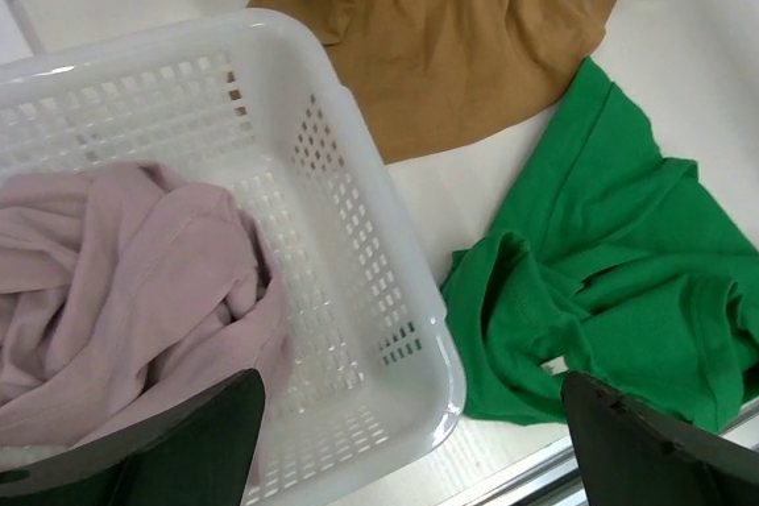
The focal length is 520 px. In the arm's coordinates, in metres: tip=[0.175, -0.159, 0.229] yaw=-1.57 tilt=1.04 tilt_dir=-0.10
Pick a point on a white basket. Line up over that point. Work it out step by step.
White basket: at (232, 98)
Spot straight below the gripper: (367, 396)
Offset right in the image ~ -0.093 m
Offset up in the image ~ 0.184 m
Image right, in the arm's axes = (cos(yaw), sin(yaw)) = (cos(-1.57), sin(-1.57)) = (0.001, -1.000)
Image up, in the arm's axes = (-sin(yaw), cos(yaw)) = (1.000, 0.001)
Move = offset right * image right + offset up * image up = -0.093 * (0.001, -1.000) + 0.184 * (1.000, 0.001) = (0.184, 0.093) m
Target = tip + move = (0.175, -0.159) + (0.184, 0.093) = (0.359, -0.066) m
Length of the move = sqrt(0.184**2 + 0.093**2) = 0.206 m
Lined up to begin with (within 0.02 m)? 0.206 >= 0.02, so no
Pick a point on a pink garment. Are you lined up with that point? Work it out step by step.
Pink garment: at (141, 294)
Spot straight below the gripper: (367, 396)
Offset right in the image ~ -0.128 m
Offset up in the image ~ 0.052 m
Image right, in the arm's axes = (cos(yaw), sin(yaw)) = (cos(-1.57), sin(-1.57)) = (0.001, -1.000)
Image up, in the arm's axes = (-sin(yaw), cos(yaw)) = (1.000, 0.001)
Move = offset right * image right + offset up * image up = -0.128 * (0.001, -1.000) + 0.052 * (1.000, 0.001) = (0.052, 0.128) m
Target = tip + move = (0.175, -0.159) + (0.052, 0.128) = (0.227, -0.031) m
Length of the move = sqrt(0.052**2 + 0.128**2) = 0.138 m
Lined up (within 0.02 m)? 0.138 >= 0.02, so no
